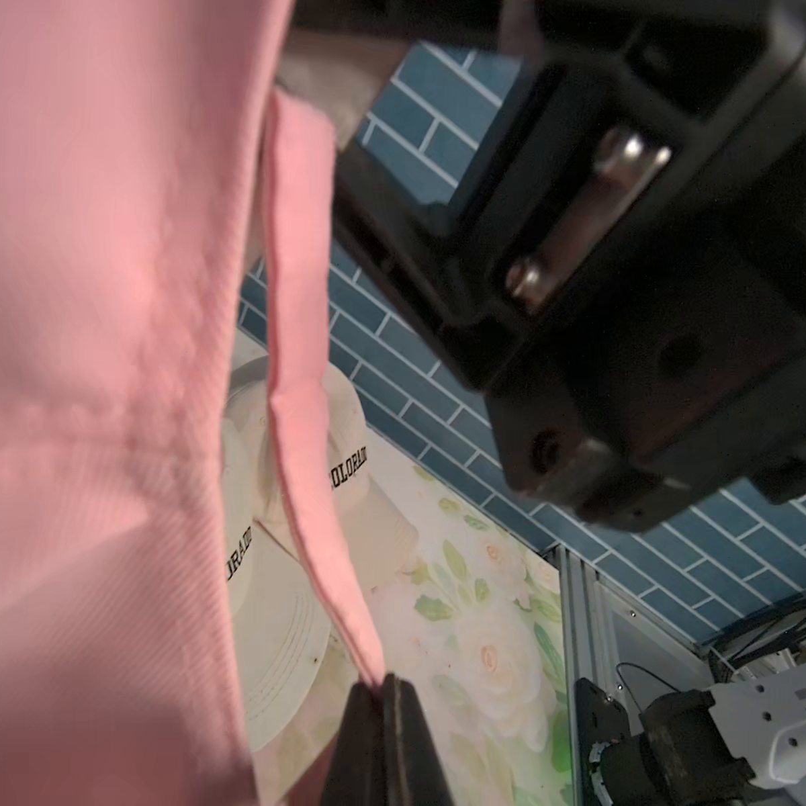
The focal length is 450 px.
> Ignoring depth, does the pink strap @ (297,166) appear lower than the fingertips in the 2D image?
no
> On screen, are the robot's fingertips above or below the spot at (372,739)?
above
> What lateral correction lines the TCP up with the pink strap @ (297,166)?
left: 1.0 cm
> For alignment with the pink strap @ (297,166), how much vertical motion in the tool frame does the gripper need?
up: 9.0 cm
